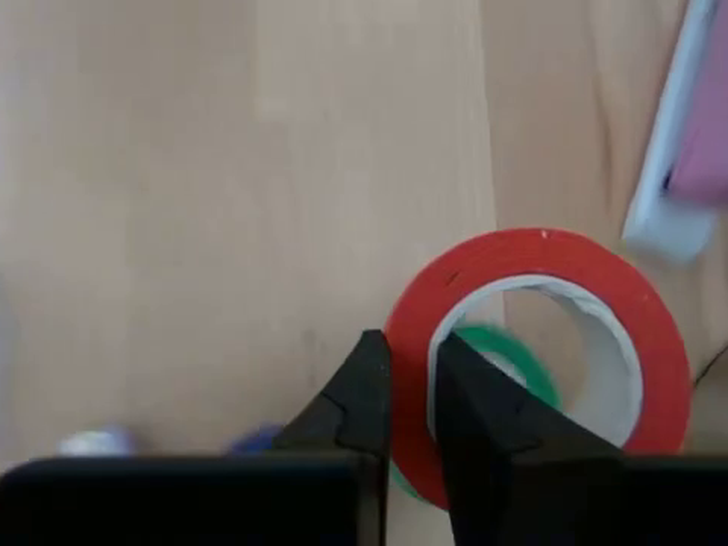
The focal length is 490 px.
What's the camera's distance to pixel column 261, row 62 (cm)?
19.9cm from the camera.
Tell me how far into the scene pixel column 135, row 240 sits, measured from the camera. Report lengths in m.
It's roughly 0.185m from the lens.
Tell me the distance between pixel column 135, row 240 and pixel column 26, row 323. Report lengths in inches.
It comes to 1.9in.
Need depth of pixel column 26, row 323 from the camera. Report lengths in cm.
About 17.8cm from the camera.
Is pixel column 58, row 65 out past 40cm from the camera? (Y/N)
N.
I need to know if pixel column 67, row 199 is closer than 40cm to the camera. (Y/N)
Y.
